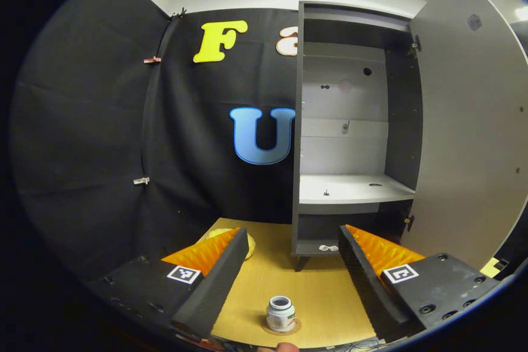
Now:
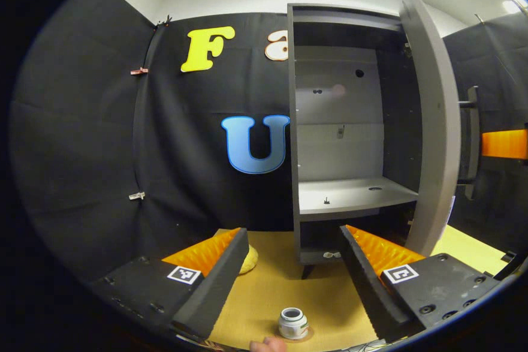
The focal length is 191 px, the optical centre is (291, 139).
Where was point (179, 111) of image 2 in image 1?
[189, 100]
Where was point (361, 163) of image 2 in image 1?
[363, 159]
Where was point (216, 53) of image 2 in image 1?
[228, 45]
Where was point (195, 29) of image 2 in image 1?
[209, 21]
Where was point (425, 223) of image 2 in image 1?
[424, 221]
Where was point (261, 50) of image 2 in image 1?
[272, 45]
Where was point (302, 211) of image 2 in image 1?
[301, 202]
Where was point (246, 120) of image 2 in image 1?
[253, 112]
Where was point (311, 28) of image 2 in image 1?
[322, 25]
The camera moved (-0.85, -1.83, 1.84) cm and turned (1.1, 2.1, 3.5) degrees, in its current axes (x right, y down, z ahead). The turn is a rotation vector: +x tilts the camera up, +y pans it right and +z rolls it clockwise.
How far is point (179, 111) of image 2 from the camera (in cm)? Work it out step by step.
In image 1: (189, 100)
Lens distortion: too large to triangulate
Estimated depth ≈ 85.6 cm
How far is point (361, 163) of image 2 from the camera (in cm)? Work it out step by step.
In image 1: (363, 159)
Lens distortion: small
Corrected for the turn = (363, 159) rotated by (-1.1, -2.1, -3.5) degrees = (356, 158)
Shift in x = 356 − 361 = -5 px, too small to triangulate
Estimated depth ≈ 74.2 cm
